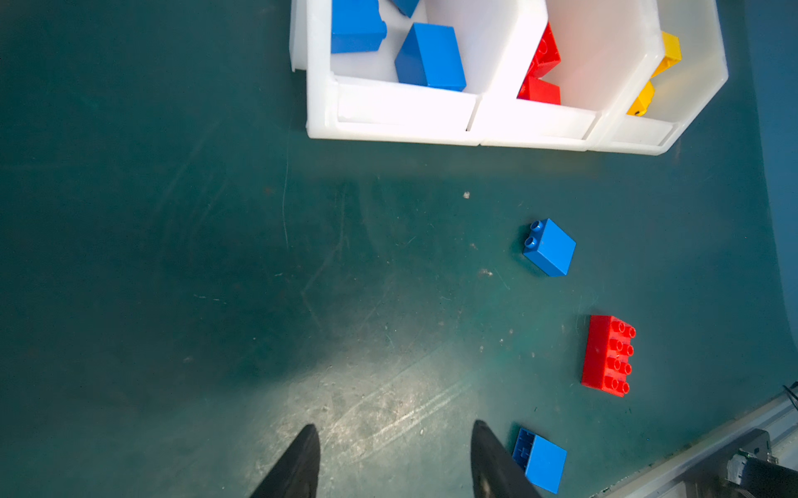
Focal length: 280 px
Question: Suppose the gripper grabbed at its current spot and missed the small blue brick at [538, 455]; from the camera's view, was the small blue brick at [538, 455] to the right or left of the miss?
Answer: Right

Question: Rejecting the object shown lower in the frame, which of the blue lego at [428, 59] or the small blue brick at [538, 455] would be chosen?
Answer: The blue lego

